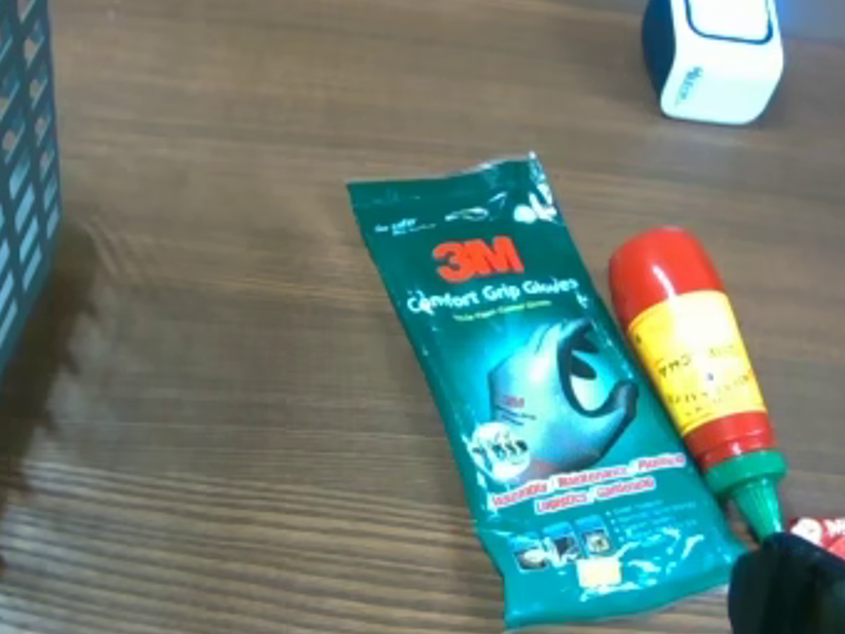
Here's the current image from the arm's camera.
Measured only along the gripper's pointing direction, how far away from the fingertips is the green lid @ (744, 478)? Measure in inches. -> ~10.1in
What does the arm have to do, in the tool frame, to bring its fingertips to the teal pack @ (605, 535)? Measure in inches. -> Right by 4.5in, down by 8.1in, forward by 9.0in
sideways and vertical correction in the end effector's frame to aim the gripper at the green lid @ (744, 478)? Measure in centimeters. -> Right by 19.2cm, down by 19.5cm
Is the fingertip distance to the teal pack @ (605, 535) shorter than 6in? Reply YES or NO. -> NO
